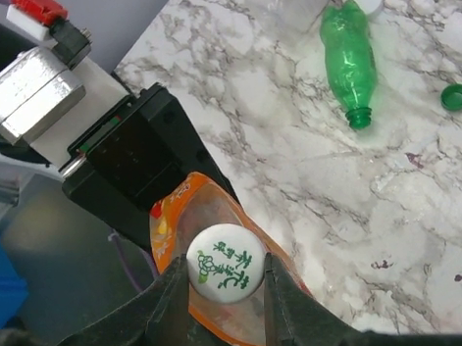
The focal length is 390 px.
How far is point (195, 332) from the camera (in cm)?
55.6
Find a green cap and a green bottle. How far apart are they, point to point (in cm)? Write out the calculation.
Green cap: pixel (455, 96), depth ≈ 44.9 cm
Green bottle: pixel (350, 70), depth ≈ 46.4 cm
Gap in the image plane ≈ 12.6 cm
Depth gap = 46.4 - 44.9 = 1.5 cm
Straight-line distance = √(gap in the image plane² + depth gap²) = √(12.6² + 1.5²) = 12.7 cm
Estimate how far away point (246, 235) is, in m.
0.137
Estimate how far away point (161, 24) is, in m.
0.691
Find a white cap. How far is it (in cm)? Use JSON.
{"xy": [225, 261], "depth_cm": 13.4}
